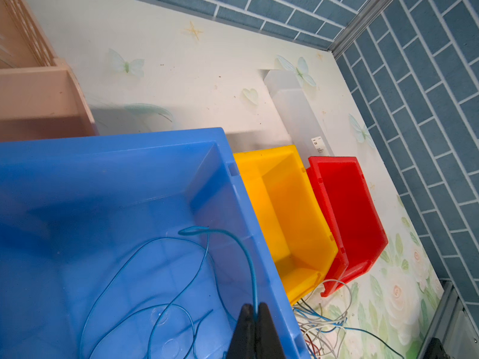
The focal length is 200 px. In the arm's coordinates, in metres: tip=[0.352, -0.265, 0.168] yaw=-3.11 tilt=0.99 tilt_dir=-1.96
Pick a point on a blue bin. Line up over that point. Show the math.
Blue bin: pixel (161, 136)
Spot straight below the gripper: (181, 294)
Error right in the image ≈ -0.052 m
Error up in the image ≈ 0.100 m
Image right, in the arm's axes = (cos(yaw), sin(yaw)) = (cos(-3.11), sin(-3.11)) = (-1.000, -0.032)
Image up, in the arm's axes = (-sin(yaw), cos(yaw)) = (0.032, -1.000)
Move = error right × image right + error up × image up = -0.052 × (-1.000, -0.032) + 0.100 × (0.032, -1.000) = (0.055, -0.098) m
New position = tip + move = (0.352, -0.265) + (0.055, -0.098) = (0.407, -0.363) m
Distance to move = √(0.055² + (-0.098)²) = 0.112 m
Lined up before moving (within 0.02 m)? 0.112 ≥ 0.02, so no
